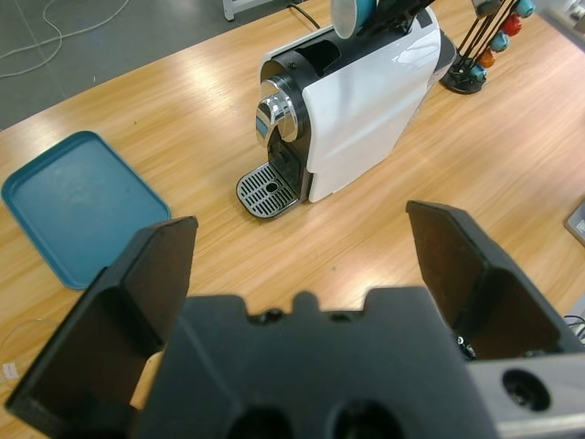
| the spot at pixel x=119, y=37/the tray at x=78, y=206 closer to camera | The tray at x=78, y=206. |
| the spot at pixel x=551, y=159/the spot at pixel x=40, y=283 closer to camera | The spot at pixel x=40, y=283. |
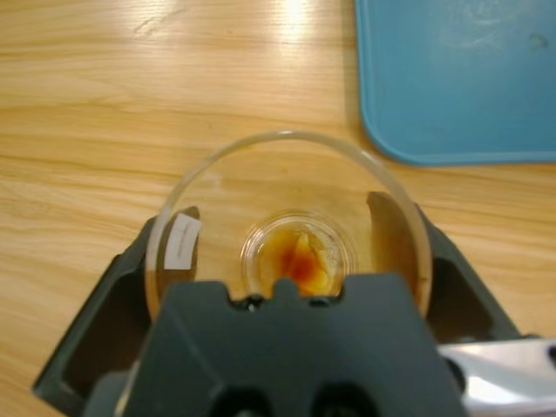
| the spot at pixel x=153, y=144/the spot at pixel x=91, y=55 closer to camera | The spot at pixel x=153, y=144. |
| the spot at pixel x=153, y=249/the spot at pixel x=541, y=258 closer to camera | The spot at pixel x=153, y=249. |
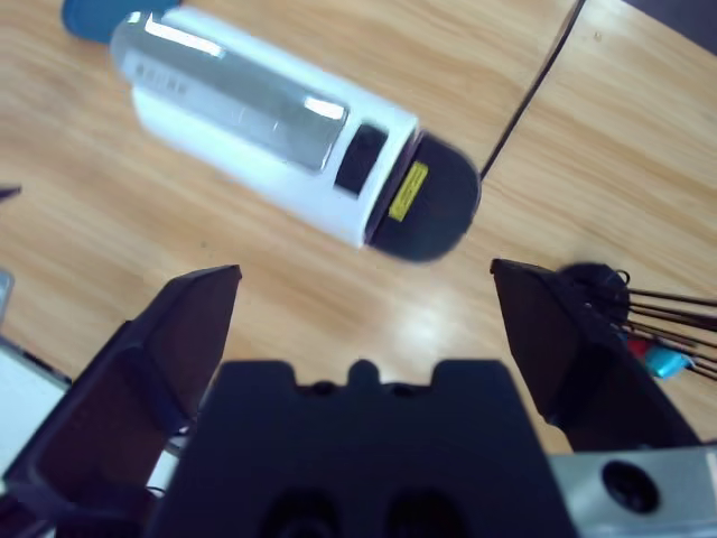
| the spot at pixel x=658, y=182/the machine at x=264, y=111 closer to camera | The machine at x=264, y=111. |
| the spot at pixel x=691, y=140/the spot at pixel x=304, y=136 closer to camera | The spot at pixel x=304, y=136. |
